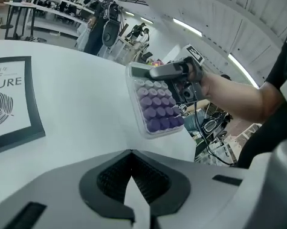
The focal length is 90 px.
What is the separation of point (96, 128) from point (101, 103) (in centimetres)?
7.5

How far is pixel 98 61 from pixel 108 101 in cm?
23.6

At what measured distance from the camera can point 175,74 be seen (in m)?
0.186

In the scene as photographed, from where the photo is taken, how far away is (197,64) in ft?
0.627

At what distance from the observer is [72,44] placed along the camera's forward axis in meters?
1.587

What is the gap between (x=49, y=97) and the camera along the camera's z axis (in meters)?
0.121

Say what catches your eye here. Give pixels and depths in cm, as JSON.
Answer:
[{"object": "calculator", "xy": [157, 110], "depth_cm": 13.3}]

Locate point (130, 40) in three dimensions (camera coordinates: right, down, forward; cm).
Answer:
(-41.8, -276.2, 275.3)

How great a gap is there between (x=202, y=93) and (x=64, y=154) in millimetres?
321

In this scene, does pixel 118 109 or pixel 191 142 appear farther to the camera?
pixel 191 142

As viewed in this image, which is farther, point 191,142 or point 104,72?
point 191,142

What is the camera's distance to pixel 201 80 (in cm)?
21.9

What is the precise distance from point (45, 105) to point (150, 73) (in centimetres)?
21.1

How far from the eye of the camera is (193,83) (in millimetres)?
211

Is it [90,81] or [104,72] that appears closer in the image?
[90,81]

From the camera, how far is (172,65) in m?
0.183

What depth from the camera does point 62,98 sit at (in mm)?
142

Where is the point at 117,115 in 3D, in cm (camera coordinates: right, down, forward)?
(-7.0, 0.5, 23.9)
